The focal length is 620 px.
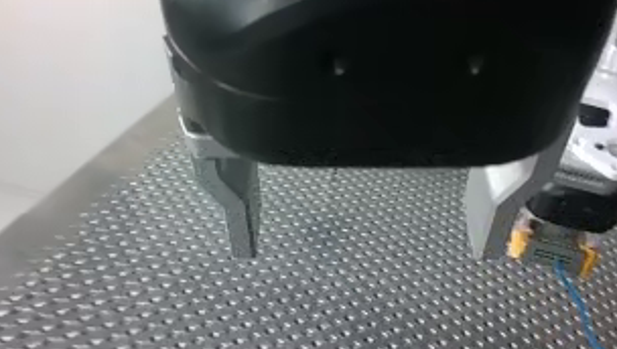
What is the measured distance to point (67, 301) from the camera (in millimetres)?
497

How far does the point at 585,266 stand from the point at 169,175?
17.03 inches

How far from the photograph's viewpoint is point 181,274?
1.785 ft

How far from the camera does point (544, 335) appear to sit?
21.05 inches

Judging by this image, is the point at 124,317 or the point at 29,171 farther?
the point at 29,171

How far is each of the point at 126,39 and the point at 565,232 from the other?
1231mm

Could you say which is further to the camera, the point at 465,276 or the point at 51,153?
the point at 51,153

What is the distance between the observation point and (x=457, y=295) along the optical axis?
569 millimetres

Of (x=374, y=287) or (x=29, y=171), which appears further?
(x=29, y=171)

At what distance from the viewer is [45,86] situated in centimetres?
160.3

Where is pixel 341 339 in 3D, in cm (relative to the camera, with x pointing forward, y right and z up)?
(49.8, 2.7, -13.6)

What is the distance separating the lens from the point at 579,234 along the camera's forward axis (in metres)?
0.487

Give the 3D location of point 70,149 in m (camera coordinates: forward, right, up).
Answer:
(1.692, -0.644, 0.067)

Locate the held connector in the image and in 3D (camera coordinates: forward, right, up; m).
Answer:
(555, 242), at (0.490, 0.198, -0.055)

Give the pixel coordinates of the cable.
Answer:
(593, 343)

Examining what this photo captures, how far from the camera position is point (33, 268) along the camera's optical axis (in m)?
0.526

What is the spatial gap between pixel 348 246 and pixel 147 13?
3.327 feet

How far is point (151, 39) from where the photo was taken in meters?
1.466

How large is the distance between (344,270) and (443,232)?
5.57 inches
